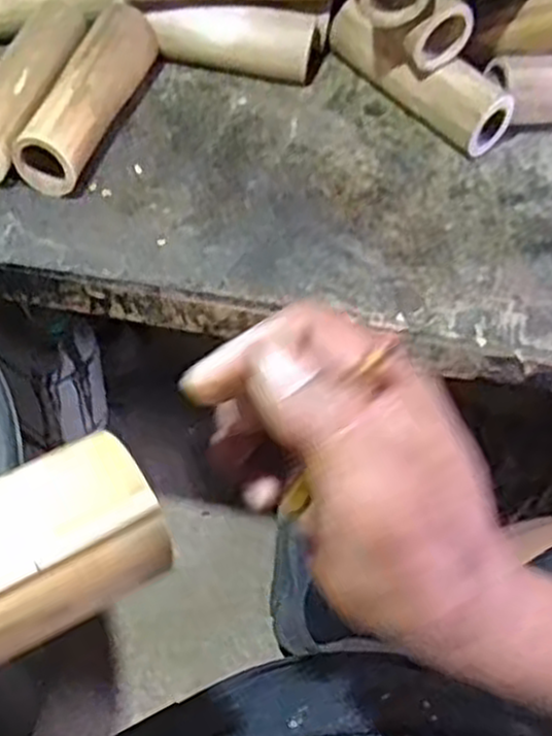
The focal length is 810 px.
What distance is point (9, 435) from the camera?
56.6 centimetres

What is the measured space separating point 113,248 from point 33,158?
9.9 cm

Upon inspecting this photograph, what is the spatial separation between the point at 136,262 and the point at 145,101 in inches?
7.77

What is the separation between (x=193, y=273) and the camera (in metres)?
0.67

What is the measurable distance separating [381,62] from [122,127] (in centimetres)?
23.6

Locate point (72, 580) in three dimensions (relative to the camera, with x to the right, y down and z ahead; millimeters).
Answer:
(-67, 70, 254)

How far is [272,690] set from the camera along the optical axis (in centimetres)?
39.1

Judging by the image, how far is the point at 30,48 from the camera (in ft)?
2.38

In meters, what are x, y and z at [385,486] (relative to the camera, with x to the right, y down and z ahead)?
(0.031, 0.036, 0.239)

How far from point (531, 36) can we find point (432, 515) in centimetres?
66.6

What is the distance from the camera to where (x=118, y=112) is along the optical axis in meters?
0.75

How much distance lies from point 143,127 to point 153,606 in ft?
1.83

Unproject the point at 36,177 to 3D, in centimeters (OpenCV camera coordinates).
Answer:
(-20.1, -14.9, 70.1)

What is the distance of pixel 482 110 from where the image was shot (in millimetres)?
769

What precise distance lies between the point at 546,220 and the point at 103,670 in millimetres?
697

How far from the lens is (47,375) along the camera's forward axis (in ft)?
3.32

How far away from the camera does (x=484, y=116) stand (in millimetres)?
770

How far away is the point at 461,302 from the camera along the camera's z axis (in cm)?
68.6
